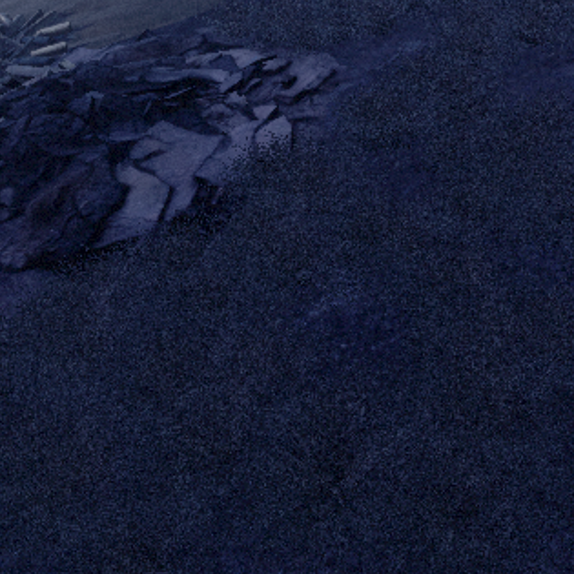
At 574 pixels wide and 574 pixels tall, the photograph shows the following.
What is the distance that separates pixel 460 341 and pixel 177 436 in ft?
6.70

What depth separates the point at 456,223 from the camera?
459 centimetres

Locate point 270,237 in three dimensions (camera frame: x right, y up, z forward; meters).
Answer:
(-0.12, 0.48, 5.38)

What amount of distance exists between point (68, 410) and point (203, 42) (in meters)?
7.35

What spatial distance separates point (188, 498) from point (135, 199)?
12.3ft

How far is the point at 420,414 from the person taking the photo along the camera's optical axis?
11.9 feet

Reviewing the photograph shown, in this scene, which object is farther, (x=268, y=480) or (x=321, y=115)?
(x=321, y=115)

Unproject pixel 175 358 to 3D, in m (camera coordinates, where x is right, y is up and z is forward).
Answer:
(-0.74, -0.46, 4.47)

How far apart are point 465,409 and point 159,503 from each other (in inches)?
76.8

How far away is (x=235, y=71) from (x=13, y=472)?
247 inches

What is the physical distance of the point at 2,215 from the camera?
7321mm

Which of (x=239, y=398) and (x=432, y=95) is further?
(x=432, y=95)

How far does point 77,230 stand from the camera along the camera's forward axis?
645 cm

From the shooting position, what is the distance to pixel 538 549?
3.10m

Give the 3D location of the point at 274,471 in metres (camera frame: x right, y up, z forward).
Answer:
(-0.03, -1.03, 3.69)

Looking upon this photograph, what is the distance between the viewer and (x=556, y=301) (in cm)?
379

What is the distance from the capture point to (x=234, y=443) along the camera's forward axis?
414 cm

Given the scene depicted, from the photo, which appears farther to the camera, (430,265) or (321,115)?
(321,115)

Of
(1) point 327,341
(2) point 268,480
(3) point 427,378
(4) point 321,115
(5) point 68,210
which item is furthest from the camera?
(4) point 321,115

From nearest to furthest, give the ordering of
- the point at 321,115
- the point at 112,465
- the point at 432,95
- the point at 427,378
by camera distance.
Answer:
1. the point at 427,378
2. the point at 112,465
3. the point at 432,95
4. the point at 321,115

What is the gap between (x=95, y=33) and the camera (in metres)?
13.0

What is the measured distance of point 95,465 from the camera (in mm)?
4336

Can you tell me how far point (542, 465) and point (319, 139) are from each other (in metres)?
4.53
